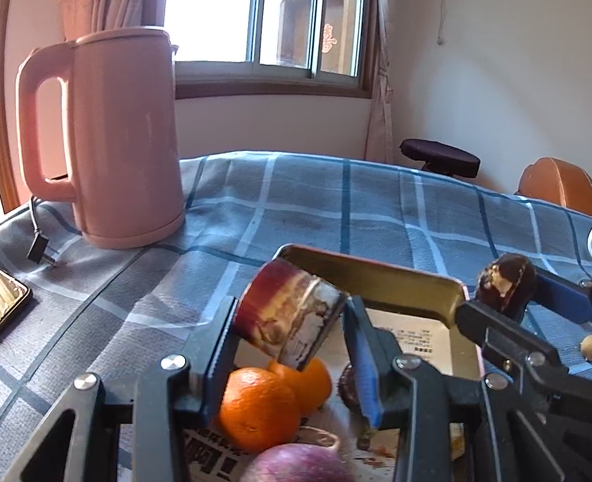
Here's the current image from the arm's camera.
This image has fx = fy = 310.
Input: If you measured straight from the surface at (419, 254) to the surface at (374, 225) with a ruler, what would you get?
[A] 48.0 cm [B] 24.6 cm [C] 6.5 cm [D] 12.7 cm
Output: C
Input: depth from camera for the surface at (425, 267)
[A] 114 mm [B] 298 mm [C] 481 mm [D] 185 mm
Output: B
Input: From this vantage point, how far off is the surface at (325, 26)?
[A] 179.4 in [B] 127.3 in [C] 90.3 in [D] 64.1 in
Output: D
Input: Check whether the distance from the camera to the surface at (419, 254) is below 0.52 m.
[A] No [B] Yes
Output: B
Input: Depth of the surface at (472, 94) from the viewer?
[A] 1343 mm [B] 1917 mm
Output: B
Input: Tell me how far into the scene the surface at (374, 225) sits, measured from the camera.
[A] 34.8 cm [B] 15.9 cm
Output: A
